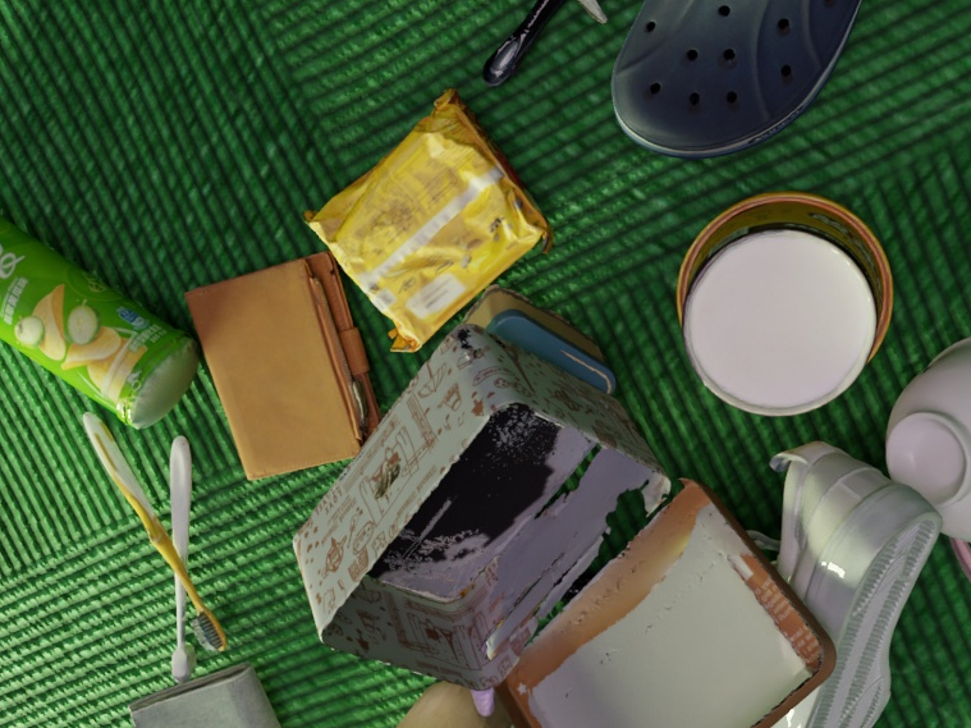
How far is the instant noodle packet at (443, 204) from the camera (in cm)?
69.9
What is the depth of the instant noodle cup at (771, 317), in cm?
62.1
